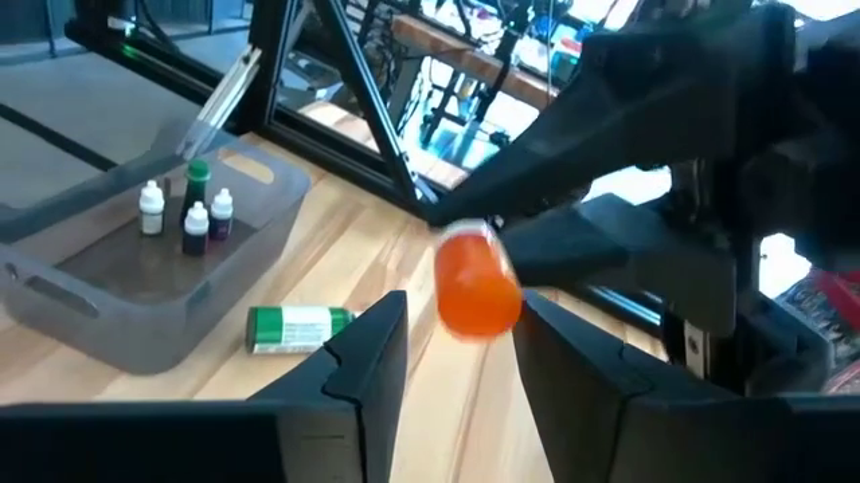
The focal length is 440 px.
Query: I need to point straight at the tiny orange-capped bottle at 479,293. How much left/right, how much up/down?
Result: Before approaching the tiny orange-capped bottle at 479,293, the arm must first move 0 mm right and 12 mm up.
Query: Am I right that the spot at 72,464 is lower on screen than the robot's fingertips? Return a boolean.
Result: True.
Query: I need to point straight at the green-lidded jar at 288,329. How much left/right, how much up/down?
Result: Before approaching the green-lidded jar at 288,329, the arm must first move 114 mm left and 122 mm down.
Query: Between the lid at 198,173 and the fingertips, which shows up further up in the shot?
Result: In the shot, the lid at 198,173 appears further up.
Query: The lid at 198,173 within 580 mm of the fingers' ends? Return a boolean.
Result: True
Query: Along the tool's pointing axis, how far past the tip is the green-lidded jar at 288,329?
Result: Ignoring sideways offset, the green-lidded jar at 288,329 is ahead of the fingertips along the gripper's pointing direction by 183 mm.
